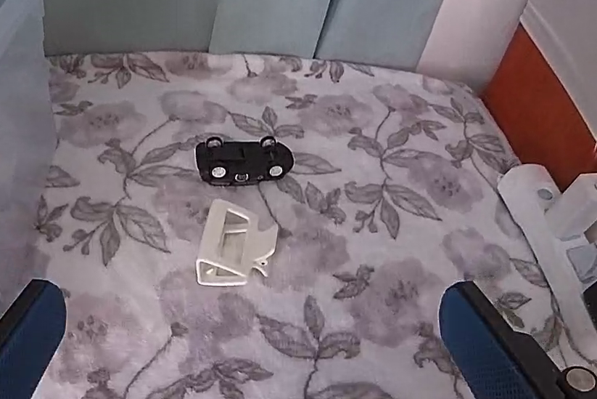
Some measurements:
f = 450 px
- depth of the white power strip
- 28.9 centimetres
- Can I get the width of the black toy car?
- 3.4 centimetres
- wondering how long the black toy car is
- 7.3 centimetres
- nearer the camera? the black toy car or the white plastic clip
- the white plastic clip
